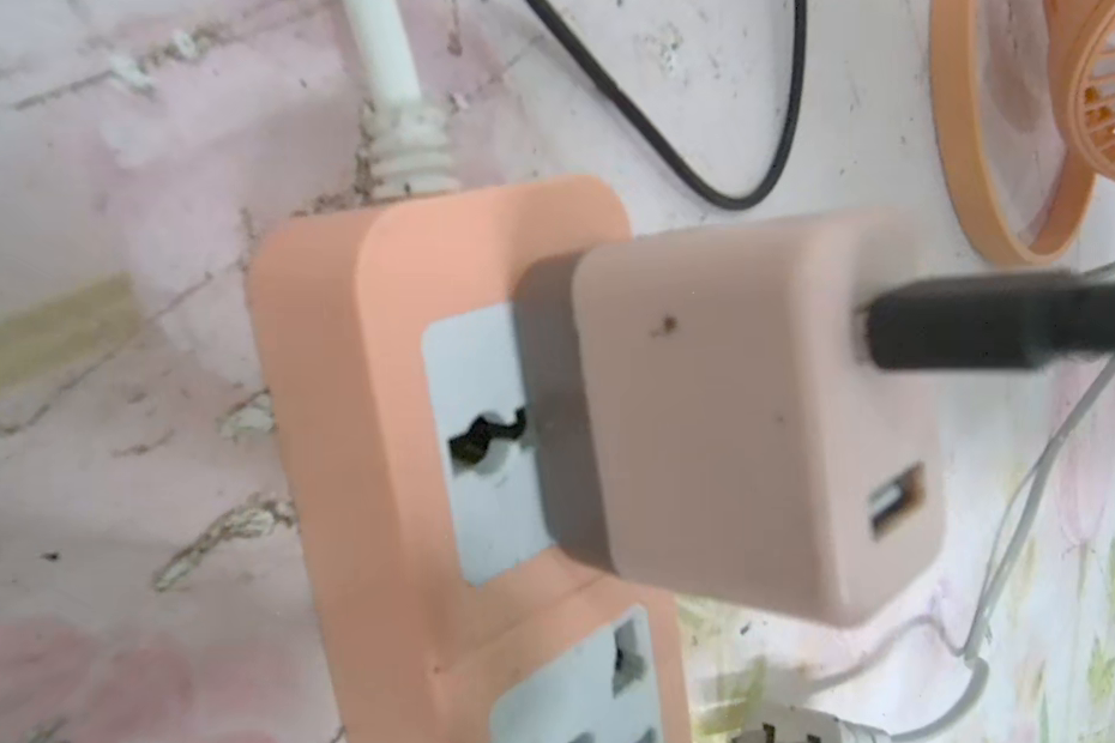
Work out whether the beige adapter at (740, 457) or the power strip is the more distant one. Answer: The power strip
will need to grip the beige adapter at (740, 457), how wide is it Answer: Around 4.8 cm
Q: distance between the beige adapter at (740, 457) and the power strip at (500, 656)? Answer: Around 4.7 cm
